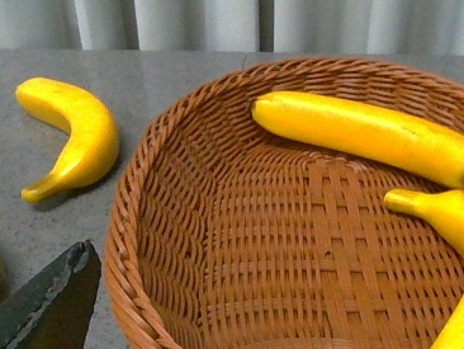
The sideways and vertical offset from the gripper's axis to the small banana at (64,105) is 17 cm to the left and 12 cm down.
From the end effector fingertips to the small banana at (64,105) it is 37 cm.
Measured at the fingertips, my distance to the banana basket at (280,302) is 19 cm.
